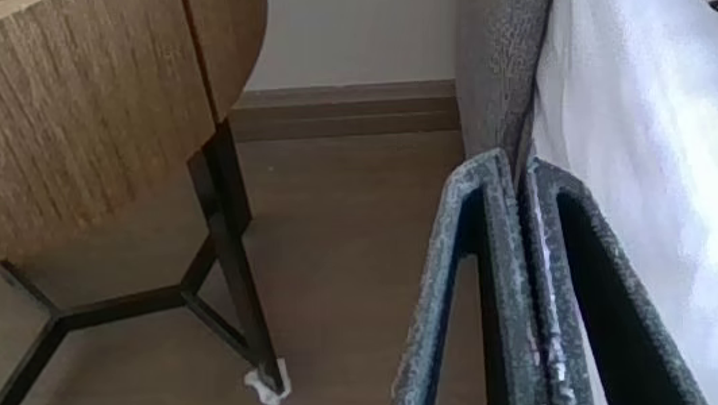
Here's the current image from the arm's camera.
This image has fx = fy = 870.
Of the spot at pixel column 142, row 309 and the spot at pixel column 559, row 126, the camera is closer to the spot at pixel column 559, row 126.
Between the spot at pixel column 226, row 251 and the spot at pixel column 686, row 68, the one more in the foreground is the spot at pixel column 686, row 68.
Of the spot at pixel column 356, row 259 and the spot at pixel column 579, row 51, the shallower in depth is the spot at pixel column 579, row 51.
